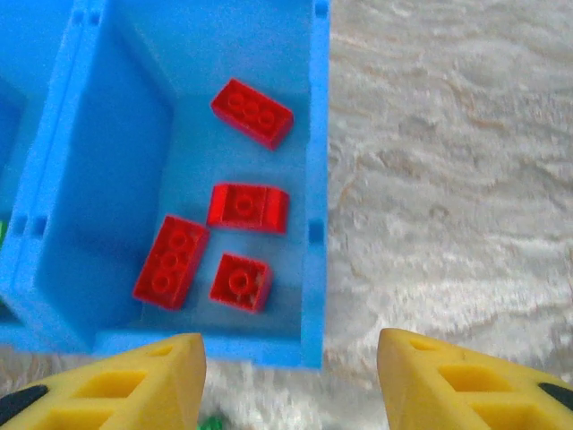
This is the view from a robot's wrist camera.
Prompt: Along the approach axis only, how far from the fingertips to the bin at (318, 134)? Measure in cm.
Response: Approximately 11.0 centimeters.

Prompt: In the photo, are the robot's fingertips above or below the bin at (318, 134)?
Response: The robot's fingertips appear below the bin at (318, 134) in the photo.

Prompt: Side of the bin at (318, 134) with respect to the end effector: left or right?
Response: Easy: right.

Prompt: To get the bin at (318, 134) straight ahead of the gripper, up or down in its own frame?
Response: You'd move up.

